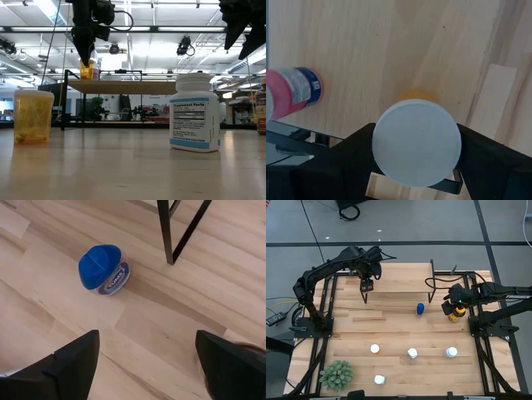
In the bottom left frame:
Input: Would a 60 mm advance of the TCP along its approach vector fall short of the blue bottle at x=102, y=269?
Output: yes
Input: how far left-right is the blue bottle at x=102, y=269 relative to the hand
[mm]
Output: left by 50 mm
